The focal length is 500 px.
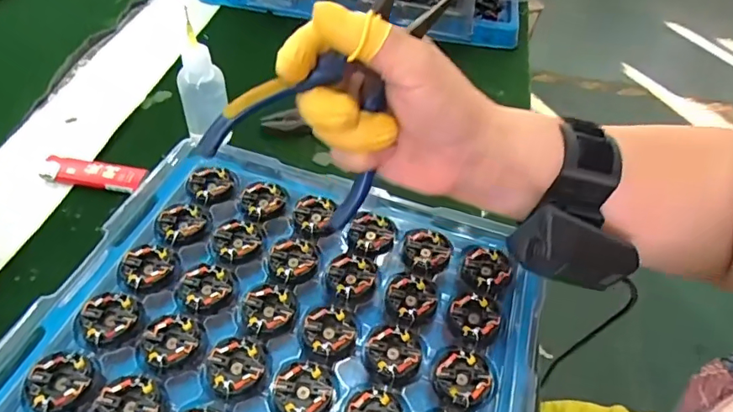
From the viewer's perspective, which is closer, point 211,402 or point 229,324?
point 211,402

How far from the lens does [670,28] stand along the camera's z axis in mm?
2159

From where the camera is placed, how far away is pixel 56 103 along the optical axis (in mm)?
449

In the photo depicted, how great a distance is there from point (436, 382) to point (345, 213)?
0.348ft

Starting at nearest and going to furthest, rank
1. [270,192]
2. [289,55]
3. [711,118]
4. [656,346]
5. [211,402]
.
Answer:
[289,55] < [211,402] < [270,192] < [656,346] < [711,118]

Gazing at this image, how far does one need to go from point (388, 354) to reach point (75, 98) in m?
0.374

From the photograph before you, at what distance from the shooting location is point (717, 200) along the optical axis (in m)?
0.281

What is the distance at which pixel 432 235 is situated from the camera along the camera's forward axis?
33.8cm

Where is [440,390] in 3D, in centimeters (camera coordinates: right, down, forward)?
(4.1, 10.1, 27.4)

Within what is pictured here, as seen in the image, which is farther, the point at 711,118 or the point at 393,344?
the point at 711,118

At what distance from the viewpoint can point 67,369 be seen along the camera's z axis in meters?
0.264

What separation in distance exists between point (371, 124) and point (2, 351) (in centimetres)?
22.0

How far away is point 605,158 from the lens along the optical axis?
26.7cm

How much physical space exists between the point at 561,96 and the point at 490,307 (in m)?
1.792

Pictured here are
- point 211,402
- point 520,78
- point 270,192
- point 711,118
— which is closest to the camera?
point 211,402

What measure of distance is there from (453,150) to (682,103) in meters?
1.980

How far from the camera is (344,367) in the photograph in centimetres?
27.8

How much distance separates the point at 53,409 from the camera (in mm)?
249

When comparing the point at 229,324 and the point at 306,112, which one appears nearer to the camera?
the point at 306,112

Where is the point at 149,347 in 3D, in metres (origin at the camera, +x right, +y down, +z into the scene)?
(-0.120, 0.078, 0.276)

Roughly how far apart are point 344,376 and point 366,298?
0.167ft

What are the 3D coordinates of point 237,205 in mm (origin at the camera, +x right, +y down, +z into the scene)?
(-89, 0, 347)

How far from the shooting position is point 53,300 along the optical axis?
27.8cm
